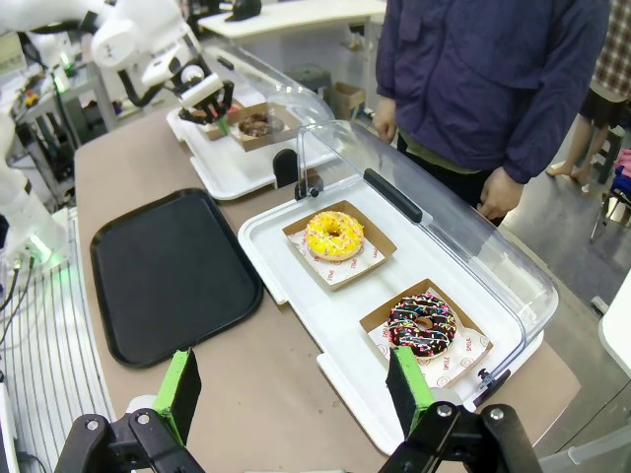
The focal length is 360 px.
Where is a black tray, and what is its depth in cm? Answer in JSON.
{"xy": [175, 280], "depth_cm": 58.3}
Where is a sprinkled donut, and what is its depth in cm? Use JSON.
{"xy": [421, 322], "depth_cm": 45.7}
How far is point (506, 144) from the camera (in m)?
0.604
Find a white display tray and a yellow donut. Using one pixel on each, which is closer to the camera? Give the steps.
White display tray: pixel (356, 369), depth ≈ 45.0 cm
Yellow donut: pixel (333, 234), depth ≈ 58.8 cm
Depths: 45.0 < 58.8
Closer: white display tray
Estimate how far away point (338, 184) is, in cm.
67.0
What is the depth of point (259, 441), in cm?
41.4
